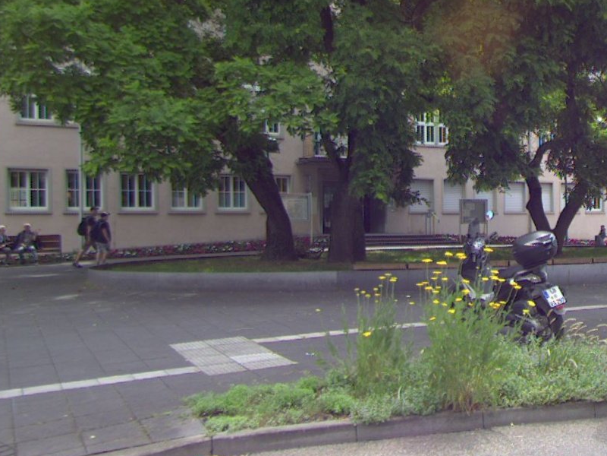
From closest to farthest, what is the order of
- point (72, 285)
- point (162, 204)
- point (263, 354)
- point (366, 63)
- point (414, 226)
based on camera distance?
point (263, 354) → point (366, 63) → point (72, 285) → point (162, 204) → point (414, 226)

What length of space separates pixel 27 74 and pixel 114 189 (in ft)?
67.7

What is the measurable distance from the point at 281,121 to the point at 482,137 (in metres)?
3.77

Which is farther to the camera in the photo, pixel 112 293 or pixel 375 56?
pixel 112 293

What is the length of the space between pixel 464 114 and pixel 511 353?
5.90 m

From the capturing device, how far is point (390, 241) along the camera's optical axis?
31571 mm

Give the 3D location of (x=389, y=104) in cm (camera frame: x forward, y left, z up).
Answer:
(1237, -144, 197)

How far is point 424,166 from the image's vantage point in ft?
121

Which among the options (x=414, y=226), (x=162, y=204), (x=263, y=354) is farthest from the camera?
(x=414, y=226)

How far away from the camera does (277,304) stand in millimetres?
12372

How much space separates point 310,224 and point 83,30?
77.6ft

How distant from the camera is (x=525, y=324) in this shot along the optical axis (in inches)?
280

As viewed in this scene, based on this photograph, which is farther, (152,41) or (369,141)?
(152,41)

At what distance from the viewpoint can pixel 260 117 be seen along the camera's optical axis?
453 inches

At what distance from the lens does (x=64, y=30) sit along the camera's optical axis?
37.5 ft

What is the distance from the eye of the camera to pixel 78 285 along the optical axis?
16.4m

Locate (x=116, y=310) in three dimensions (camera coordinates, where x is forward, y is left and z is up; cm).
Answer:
(1246, 278, -122)

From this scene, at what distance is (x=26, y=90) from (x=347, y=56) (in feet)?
15.0

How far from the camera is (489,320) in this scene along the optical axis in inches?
223

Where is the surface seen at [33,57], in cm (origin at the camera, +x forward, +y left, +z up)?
(1186, 375, 235)

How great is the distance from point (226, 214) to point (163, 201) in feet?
8.48

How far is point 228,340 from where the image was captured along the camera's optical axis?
9.41 m
